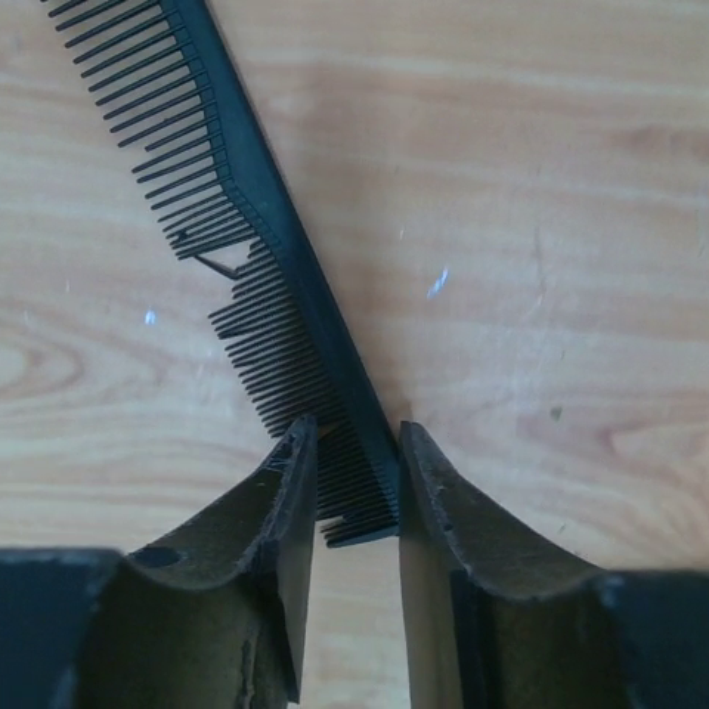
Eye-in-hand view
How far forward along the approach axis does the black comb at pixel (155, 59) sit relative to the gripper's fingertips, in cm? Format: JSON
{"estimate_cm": 4.1}
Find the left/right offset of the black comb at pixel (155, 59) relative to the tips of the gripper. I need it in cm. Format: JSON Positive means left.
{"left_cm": 3.9}
